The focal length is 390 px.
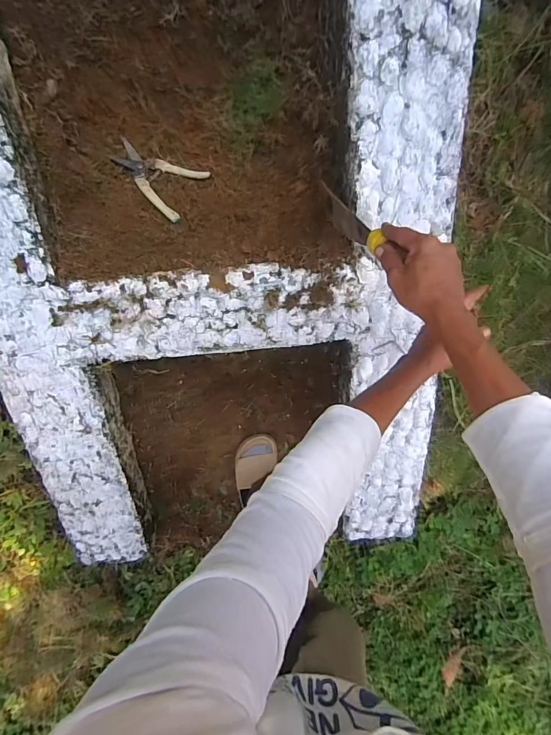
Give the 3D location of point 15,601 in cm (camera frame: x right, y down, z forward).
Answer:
(-72.9, 65.5, 109.6)

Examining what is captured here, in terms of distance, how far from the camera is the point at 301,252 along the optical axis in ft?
2.123

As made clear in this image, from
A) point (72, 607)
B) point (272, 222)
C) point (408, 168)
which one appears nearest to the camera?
point (408, 168)

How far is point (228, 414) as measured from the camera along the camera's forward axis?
3.341ft

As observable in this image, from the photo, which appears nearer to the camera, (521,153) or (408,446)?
(521,153)

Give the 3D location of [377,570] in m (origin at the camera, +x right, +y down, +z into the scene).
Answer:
(0.297, 0.592, 1.139)

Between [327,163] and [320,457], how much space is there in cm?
52.2

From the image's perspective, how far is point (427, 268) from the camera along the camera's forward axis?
1.284ft

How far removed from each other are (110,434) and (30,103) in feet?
1.889

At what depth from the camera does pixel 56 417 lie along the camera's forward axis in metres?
0.759

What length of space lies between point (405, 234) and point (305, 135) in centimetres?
34.3

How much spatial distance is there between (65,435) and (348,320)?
597 millimetres

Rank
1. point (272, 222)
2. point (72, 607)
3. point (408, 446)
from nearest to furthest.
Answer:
1. point (272, 222)
2. point (408, 446)
3. point (72, 607)

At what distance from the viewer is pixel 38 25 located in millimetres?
589

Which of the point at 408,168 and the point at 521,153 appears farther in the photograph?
the point at 521,153

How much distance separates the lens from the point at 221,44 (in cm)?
63.0

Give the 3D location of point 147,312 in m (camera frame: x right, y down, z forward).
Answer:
(-0.220, -0.094, 0.669)

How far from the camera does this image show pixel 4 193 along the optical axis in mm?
576

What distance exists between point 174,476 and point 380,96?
0.897 m

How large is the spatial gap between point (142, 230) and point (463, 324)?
1.752 ft

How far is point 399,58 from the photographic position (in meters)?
0.523

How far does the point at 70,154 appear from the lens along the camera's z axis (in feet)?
2.098
